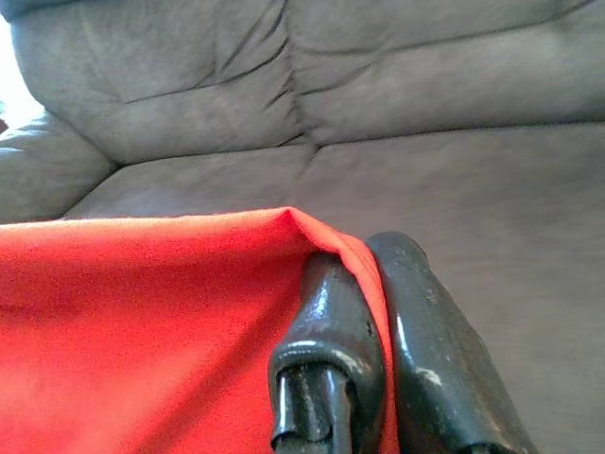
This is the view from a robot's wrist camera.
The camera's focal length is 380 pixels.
Is it the spot at pixel x=557, y=430 or the spot at pixel x=94, y=24 that's closer to the camera?
Answer:
The spot at pixel x=557, y=430.
Say the depth of the spot at pixel x=39, y=200. No need to be exact. Don't use digits.
Answer:
Seven hundred eighty-four millimetres.
How far is the spot at pixel x=527, y=364 from where the picture was taken? No need to be exact. Don't use digits.
Answer:
Two hundred eighty-six millimetres.
Check whether the distance from the camera to the spot at pixel x=269, y=52 is below 300 millimetres.
Answer:
No.
How far is the spot at pixel x=557, y=430 to the spot at pixel x=527, y=364? No need to be exact. Don't use digits.
Answer:
Forty-six millimetres.
distance camera the spot at pixel x=195, y=114
No need to be exact. Don't use digits.
Answer:
Seven hundred thirty-five millimetres.
I'm wondering how far the spot at pixel x=94, y=24 is from the spot at pixel x=39, y=200. No need to be exact. Don't use digits.
Answer:
Three hundred seventy-two millimetres.
